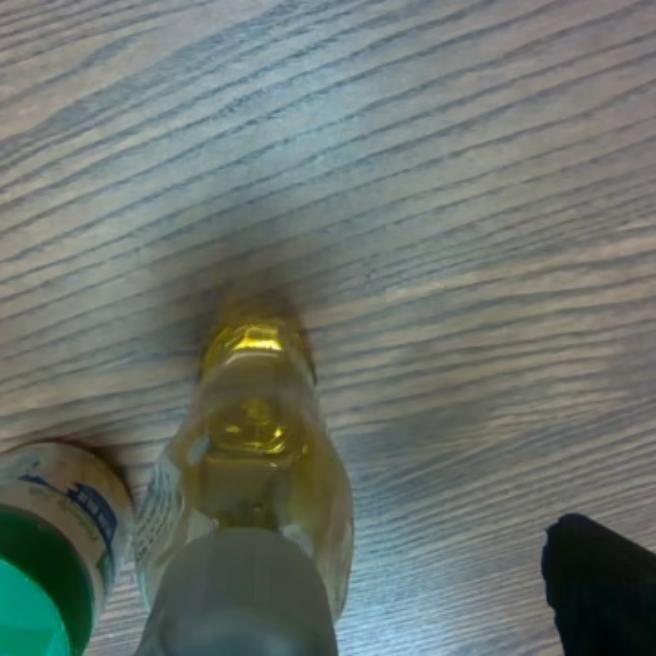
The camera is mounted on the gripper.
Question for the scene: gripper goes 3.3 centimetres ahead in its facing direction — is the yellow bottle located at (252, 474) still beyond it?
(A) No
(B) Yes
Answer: A
